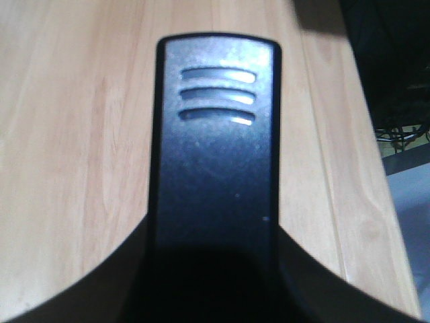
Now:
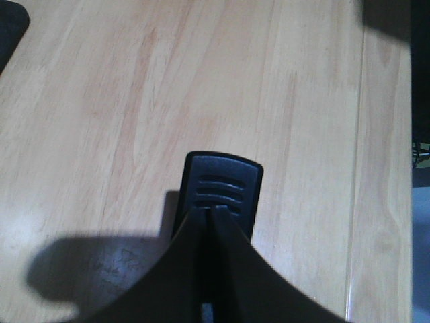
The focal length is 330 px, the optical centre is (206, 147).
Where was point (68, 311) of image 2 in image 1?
out of view
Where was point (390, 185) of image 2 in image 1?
[362, 173]
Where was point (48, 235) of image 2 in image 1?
[27, 304]
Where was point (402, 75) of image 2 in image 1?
[346, 68]
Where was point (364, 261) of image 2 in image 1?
[356, 254]
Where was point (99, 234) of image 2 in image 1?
hidden
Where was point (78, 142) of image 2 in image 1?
[47, 202]
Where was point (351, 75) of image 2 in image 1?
[299, 79]
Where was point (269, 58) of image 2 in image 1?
hidden
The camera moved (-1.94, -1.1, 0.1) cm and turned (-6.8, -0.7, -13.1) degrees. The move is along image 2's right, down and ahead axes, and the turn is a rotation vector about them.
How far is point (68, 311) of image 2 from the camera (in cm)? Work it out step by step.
Match in image 1: out of view, so can't triangulate
Estimated depth ≈ 19.1 cm
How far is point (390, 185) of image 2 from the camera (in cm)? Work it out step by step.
Match in image 1: (362, 173)
Lens distortion: small
Corrected for the turn = (362, 173) rotated by (6.8, 0.7, 13.1) degrees = (360, 169)
Parallax in x = 360 - 390 = -30 px
Pixels from centre = 360 - 206 = 154 px
Depth = (focal length × move right - pixels from centre × move ahead) / parallax = (330 × (-1.94) - 154 × 0.1) / (-30) = (-640.2 - 15.4) / (-30) = -655.6 / (-30) = 21.9 cm
